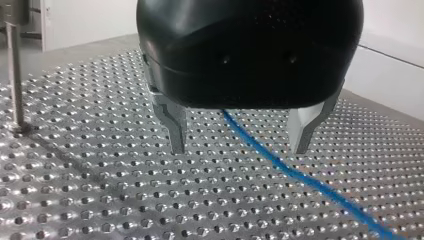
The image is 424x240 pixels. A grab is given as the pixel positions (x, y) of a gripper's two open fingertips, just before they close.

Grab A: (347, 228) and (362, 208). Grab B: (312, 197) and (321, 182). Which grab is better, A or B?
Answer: B

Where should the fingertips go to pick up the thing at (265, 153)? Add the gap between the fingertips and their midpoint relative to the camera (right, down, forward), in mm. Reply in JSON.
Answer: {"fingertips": [[264, 170], [282, 156]], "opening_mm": 44, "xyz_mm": [68, 42, 348]}

